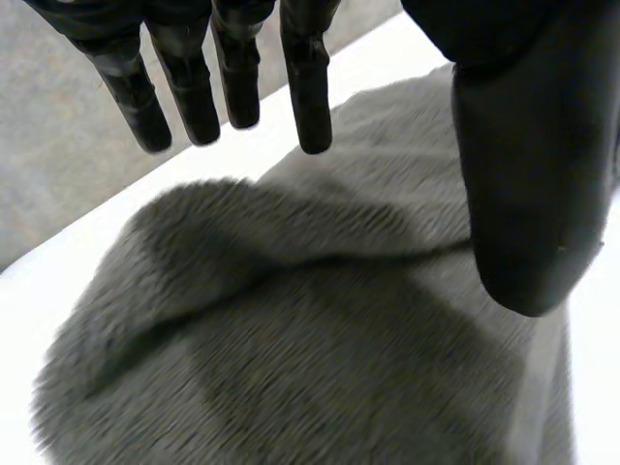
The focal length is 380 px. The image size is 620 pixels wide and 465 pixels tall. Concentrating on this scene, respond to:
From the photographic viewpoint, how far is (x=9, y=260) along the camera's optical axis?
608 millimetres

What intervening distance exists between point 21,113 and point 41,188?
113mm

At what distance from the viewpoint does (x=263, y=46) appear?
0.682 m

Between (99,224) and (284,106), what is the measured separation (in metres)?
0.342

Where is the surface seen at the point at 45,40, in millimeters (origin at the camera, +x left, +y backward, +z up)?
(382, -542, 281)

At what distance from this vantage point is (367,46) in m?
0.698

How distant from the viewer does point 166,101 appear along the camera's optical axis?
635mm

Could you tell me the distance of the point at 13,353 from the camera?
0.348 meters

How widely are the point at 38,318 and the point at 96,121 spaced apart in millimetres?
351

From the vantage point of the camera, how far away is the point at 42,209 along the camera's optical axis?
1.996ft

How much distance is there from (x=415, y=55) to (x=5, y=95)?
23.92 inches

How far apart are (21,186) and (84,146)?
0.111 meters

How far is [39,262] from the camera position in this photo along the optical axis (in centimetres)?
54.7

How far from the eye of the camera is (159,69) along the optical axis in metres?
0.615

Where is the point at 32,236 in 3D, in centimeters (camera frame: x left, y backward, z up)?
(45.4, -61.4, -0.2)

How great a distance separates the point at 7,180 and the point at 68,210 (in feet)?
0.296

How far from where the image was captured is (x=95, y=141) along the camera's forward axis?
2.006 feet

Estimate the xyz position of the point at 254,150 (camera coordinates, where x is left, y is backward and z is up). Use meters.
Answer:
(0.079, -0.530, 0.119)

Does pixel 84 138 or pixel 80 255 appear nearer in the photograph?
pixel 80 255

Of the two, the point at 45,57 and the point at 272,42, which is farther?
the point at 272,42
